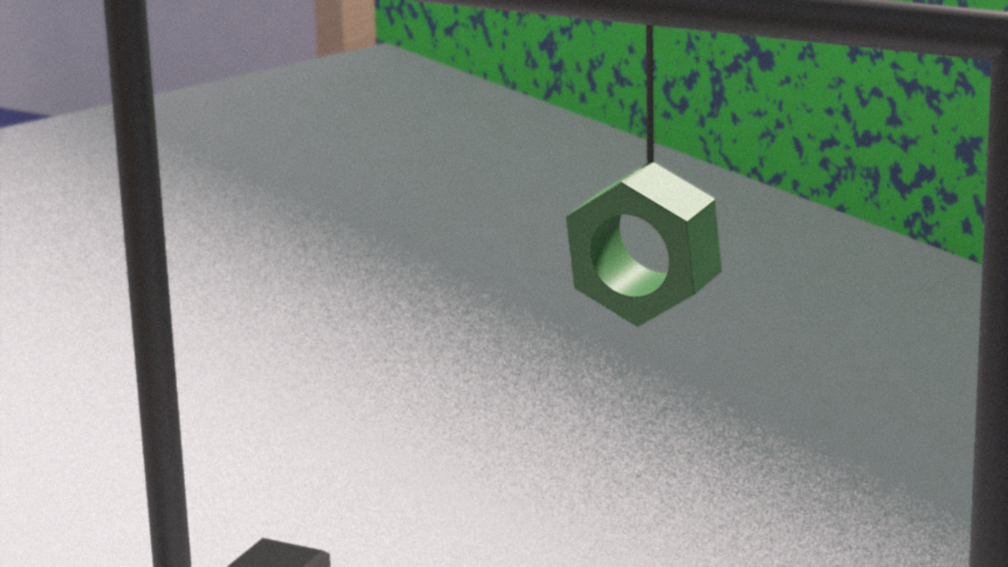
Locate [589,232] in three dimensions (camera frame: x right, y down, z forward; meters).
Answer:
(0.025, -0.015, 0.734)

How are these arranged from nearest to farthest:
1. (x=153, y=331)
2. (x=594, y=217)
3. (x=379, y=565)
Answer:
(x=594, y=217), (x=153, y=331), (x=379, y=565)

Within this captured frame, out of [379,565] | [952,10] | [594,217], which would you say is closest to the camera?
[952,10]

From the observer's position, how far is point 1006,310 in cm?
69.9

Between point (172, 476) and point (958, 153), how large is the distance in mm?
512

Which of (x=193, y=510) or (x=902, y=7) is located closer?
(x=902, y=7)

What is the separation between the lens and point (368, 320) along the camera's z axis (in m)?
1.188

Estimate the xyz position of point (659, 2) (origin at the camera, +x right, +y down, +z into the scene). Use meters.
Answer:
(0.044, -0.079, 0.714)

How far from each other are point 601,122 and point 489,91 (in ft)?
0.304

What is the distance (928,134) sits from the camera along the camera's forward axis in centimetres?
124.2

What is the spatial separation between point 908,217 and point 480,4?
0.568 meters

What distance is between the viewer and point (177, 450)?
2.812 ft

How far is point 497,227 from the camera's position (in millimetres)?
1301

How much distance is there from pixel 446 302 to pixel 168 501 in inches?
14.29

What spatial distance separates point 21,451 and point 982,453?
0.483 metres

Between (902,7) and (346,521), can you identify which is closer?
(902,7)

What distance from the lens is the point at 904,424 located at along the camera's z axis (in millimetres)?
1065

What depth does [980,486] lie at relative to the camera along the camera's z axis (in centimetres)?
72.2

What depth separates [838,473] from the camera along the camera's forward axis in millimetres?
1022

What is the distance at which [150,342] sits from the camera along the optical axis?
83.9 centimetres

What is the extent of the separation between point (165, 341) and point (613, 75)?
2.087ft

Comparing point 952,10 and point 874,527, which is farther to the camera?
point 874,527

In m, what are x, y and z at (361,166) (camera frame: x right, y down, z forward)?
(-0.078, -0.064, 1.397)
